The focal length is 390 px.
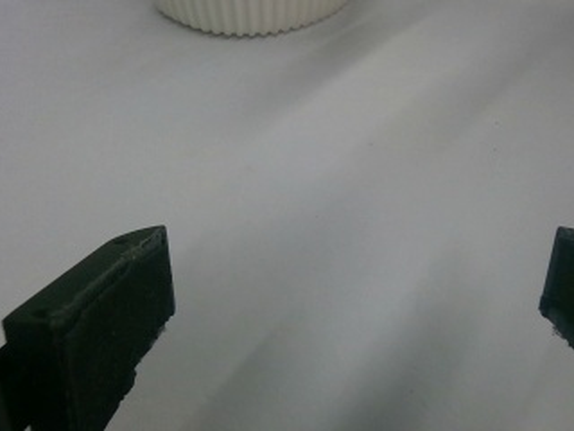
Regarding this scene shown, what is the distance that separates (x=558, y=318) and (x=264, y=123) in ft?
0.501

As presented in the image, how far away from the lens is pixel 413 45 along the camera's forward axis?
0.244 meters

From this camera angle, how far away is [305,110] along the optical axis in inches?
8.03

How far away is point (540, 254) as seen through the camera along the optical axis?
150mm

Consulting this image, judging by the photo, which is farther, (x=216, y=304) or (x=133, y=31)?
(x=133, y=31)

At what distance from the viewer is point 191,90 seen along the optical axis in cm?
21.2

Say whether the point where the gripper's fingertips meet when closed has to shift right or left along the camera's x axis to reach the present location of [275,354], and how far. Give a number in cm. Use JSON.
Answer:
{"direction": "left", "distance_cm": 2.4}

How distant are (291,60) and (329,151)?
8.0 centimetres

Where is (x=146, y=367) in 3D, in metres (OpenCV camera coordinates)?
(-0.044, 0.048, 0.127)

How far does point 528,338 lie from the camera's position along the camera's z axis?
129mm

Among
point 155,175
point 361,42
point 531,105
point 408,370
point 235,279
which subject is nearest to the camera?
point 408,370

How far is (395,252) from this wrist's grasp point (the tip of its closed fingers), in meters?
0.046

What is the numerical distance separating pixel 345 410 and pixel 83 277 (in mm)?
86

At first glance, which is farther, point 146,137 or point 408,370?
point 146,137

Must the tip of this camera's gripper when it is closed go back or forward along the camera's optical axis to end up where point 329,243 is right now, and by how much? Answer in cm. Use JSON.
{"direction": "forward", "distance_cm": 4.2}

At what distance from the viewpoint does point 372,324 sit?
13.4cm

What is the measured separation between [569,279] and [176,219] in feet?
0.440

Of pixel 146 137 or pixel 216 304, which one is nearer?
pixel 216 304

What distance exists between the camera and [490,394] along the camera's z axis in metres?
0.119

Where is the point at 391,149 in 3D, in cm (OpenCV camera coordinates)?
(5.2, -3.2, 18.6)

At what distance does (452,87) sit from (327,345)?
0.170 meters

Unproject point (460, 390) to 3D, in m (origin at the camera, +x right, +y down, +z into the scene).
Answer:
(0.056, 0.056, 0.120)

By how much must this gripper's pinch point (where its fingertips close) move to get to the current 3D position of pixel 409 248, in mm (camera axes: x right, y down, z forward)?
(29, 6, 40)

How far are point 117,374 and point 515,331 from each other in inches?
4.98

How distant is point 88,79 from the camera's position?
21.7 centimetres

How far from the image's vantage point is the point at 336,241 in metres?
0.155

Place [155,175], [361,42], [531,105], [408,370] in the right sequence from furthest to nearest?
1. [361,42]
2. [531,105]
3. [155,175]
4. [408,370]
